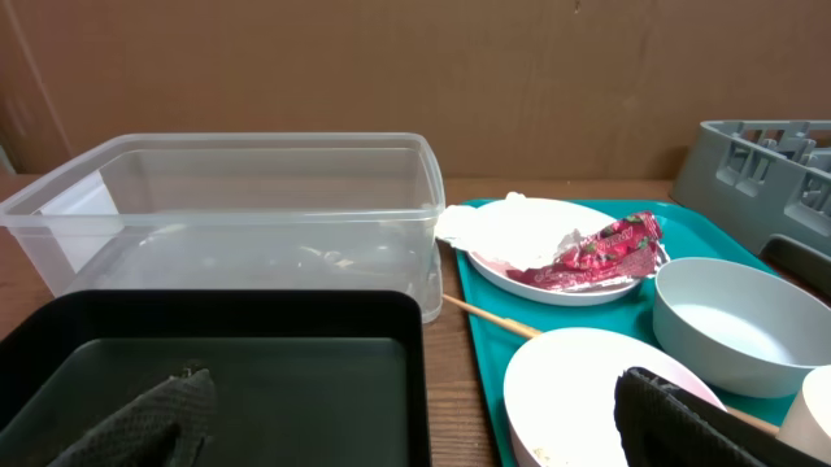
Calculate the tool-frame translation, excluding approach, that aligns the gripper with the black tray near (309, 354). 8.0 centimetres to the left / 14.8 centimetres down.
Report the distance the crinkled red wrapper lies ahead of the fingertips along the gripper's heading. 25.4 centimetres.
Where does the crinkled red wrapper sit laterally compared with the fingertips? 17.5 centimetres to the right.
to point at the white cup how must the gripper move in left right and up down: 16.9 centimetres to the right / 8.2 centimetres down.
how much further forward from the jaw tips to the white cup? 5.6 centimetres.
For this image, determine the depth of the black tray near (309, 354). 31.6 centimetres.
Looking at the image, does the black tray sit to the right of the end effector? No.
